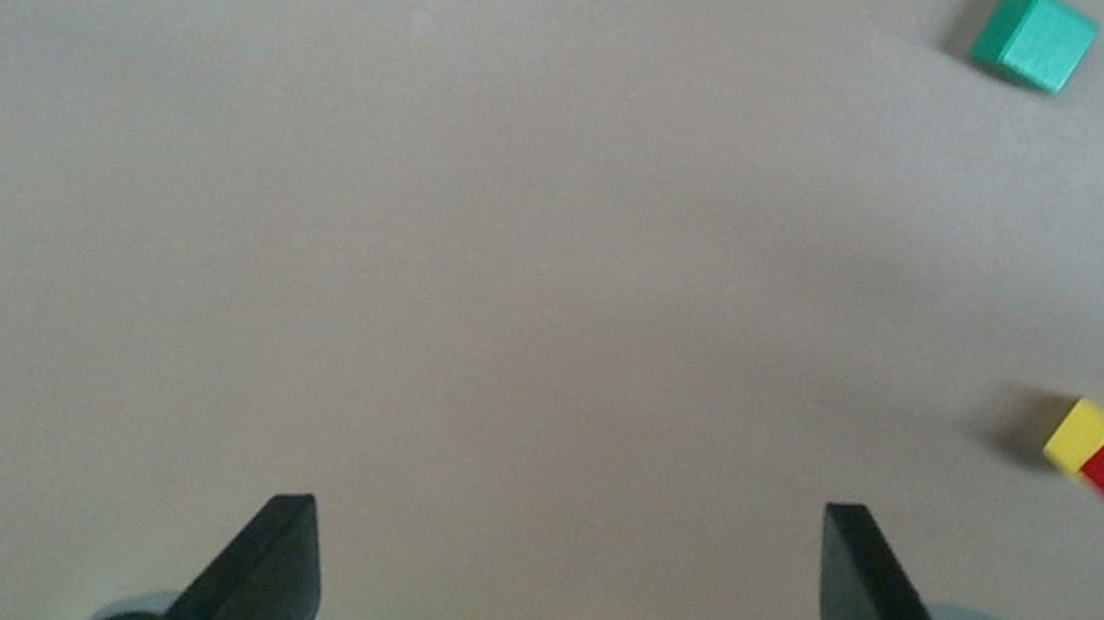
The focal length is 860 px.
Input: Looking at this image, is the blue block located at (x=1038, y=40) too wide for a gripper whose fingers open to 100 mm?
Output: No.
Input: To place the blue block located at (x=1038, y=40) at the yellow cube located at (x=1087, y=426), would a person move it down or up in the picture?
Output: Down.
